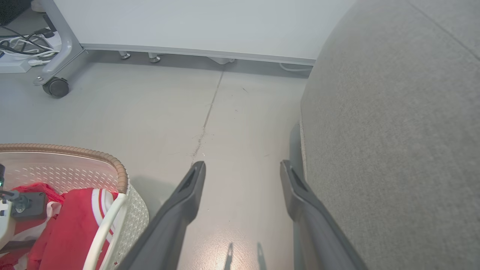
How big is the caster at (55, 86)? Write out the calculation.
Real span ≈ 5.6 cm
Edges: (54, 96), (57, 77)
Apparent span = √((57 − 54)² + (96 − 77)²) = 19 px
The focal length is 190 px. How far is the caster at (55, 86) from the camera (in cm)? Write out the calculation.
Distance = focal length × real span / apparent span = 190 × 5.6 / 19 = 56.0 cm
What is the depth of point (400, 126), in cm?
13.7
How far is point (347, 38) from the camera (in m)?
0.238
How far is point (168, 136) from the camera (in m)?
0.481
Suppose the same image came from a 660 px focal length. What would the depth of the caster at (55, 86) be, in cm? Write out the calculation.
Distance = focal length × real span / apparent span = 660 × 5.6 / 19 = 194.5 cm
